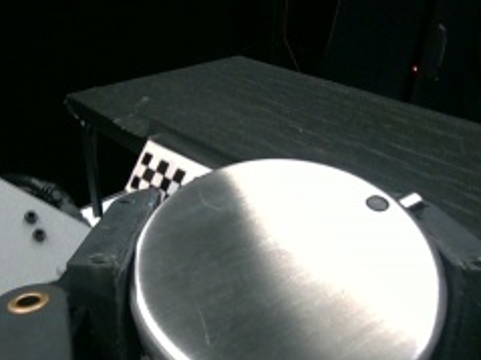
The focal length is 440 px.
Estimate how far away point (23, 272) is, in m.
0.142
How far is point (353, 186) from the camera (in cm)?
7.2
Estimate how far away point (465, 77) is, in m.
1.731
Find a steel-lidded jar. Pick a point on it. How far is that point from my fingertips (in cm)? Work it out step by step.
Where the fingertips would meet: at (265, 218), depth ≈ 11.2 cm
Steel-lidded jar: at (288, 298), depth ≈ 5.7 cm
Ahead = object depth - fingertip depth = 5.7 - 11.2 = -5.5 cm
Right of the fingertips ≈ -0.1 cm
Down from the fingertips ≈ 0.7 cm
Total distance = sqrt(ahead^2 + right^2 + down^2) = sqrt((-5.5)^2 + (-0.1)^2 + 0.7^2) = 5.5 cm
